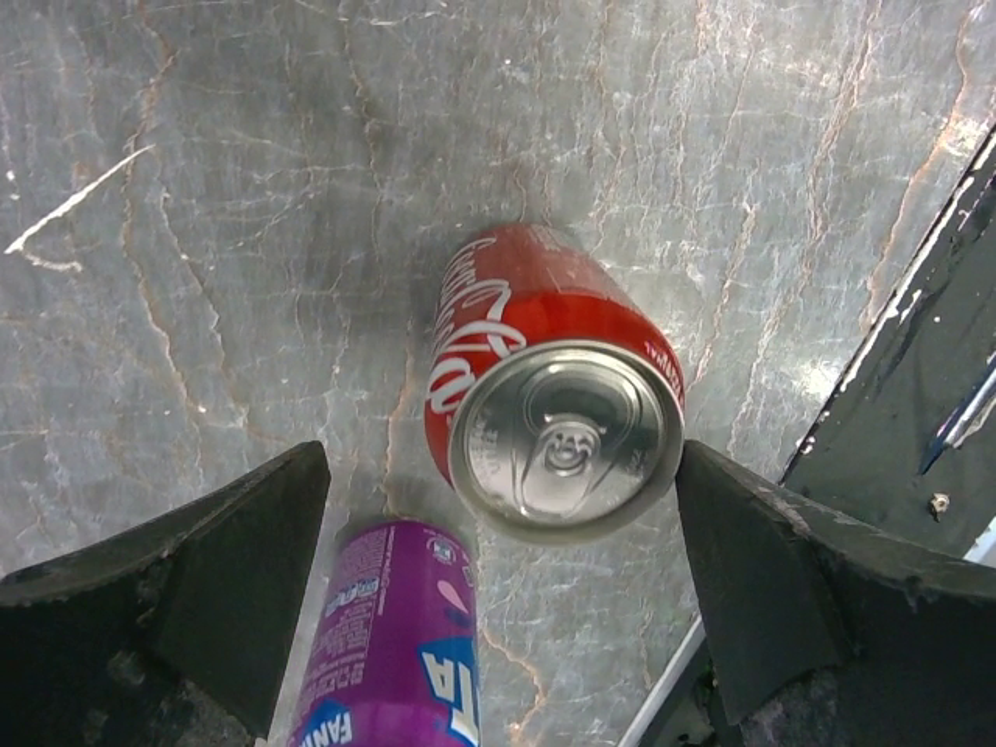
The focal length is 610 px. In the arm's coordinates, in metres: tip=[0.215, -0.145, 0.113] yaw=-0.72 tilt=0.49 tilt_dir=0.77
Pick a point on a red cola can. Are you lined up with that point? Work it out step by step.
Red cola can: pixel (554, 397)
Spot straight below the gripper: (497, 450)
Offset right in the picture ≈ 0.012 m
Offset up in the picture ≈ 0.020 m
Picture right, in the arm's axes = (cos(yaw), sin(yaw)) = (cos(-0.72), sin(-0.72)) = (0.752, -0.659)
Picture up, in the arm's axes = (-sin(yaw), cos(yaw)) = (0.659, 0.752)
Move = offset right × picture right + offset up × picture up = 0.012 × (0.752, -0.659) + 0.020 × (0.659, 0.752) = (0.022, 0.007) m
Goal = tip + move = (0.215, -0.145) + (0.022, 0.007) = (0.237, -0.138) m
Length of the move = √(0.022² + 0.007²) = 0.023 m
Lined up (within 0.02 m)? 0.023 ≥ 0.02, so no
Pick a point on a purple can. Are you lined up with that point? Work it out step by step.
Purple can: pixel (392, 665)
Spot straight below the gripper: (497, 450)
Offset right in the picture ≈ -0.036 m
Offset up in the picture ≈ -0.091 m
Picture right, in the arm's axes = (cos(yaw), sin(yaw)) = (cos(-0.72), sin(-0.72)) = (0.752, -0.659)
Picture up, in the arm's axes = (-sin(yaw), cos(yaw)) = (0.659, 0.752)
Move = offset right × picture right + offset up × picture up = -0.036 × (0.752, -0.659) + (-0.091) × (0.659, 0.752) = (-0.087, -0.045) m
Goal = tip + move = (0.215, -0.145) + (-0.087, -0.045) = (0.128, -0.190) m
Length of the move = √((-0.087)² + (-0.045)²) = 0.098 m
Lined up (within 0.02 m)? 0.098 ≥ 0.02, so no
